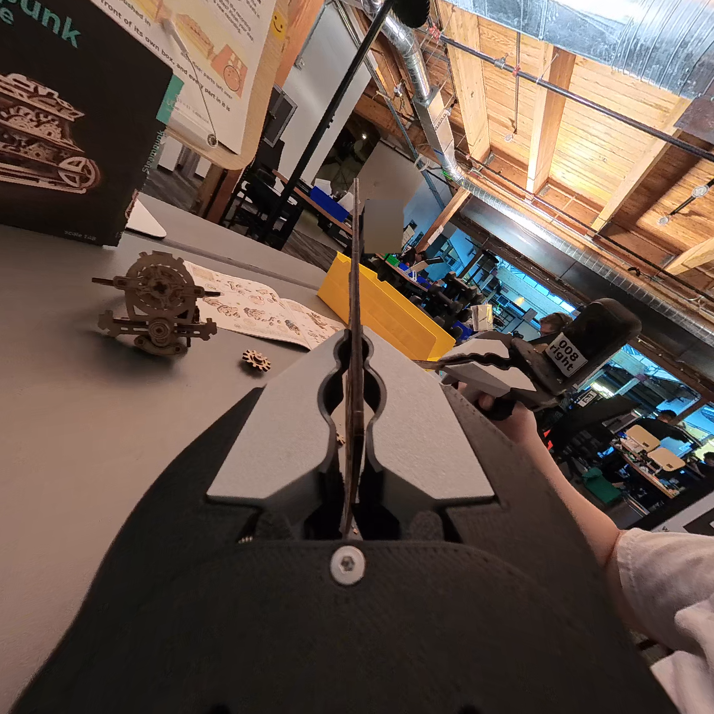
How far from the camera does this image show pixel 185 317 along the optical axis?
0.231m

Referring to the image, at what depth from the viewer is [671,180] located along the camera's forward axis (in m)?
3.543

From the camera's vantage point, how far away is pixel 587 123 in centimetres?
361.5

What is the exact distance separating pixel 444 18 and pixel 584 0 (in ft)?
7.236

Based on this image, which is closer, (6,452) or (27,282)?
(6,452)

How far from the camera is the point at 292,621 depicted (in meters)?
0.044

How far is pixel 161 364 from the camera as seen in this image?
22.7 centimetres

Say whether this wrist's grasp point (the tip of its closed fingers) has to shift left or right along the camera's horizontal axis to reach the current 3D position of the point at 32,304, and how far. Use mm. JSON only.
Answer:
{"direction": "left", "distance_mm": 214}

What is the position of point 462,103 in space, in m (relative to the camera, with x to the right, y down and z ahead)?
(1.515, -3.647, 4.304)

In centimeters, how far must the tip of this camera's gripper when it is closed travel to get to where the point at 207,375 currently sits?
16.0

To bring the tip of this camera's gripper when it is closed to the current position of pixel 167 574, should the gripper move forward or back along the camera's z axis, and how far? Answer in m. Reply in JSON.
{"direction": "back", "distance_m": 0.100}

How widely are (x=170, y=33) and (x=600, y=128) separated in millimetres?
5049

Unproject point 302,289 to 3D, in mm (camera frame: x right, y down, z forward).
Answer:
(-114, -139, 621)

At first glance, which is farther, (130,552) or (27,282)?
(27,282)

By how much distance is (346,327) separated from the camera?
614mm

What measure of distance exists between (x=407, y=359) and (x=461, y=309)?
1.238 m

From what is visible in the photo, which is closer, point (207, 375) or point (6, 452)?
point (6, 452)

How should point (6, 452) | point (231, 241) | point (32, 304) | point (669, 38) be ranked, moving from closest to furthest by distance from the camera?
1. point (6, 452)
2. point (32, 304)
3. point (231, 241)
4. point (669, 38)

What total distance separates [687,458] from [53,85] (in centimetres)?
670.4

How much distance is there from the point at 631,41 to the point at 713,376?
5.523m

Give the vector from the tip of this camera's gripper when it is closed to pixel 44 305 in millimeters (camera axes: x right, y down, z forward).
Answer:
(-212, -20, 51)

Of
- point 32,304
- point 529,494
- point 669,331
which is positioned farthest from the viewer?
point 669,331

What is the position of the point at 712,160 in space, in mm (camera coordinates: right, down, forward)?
(2776, -1538, 2340)

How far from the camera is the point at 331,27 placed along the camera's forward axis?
4159mm

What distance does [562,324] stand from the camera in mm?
4564

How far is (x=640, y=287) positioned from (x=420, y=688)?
648.2 centimetres

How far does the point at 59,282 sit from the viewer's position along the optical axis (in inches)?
8.96
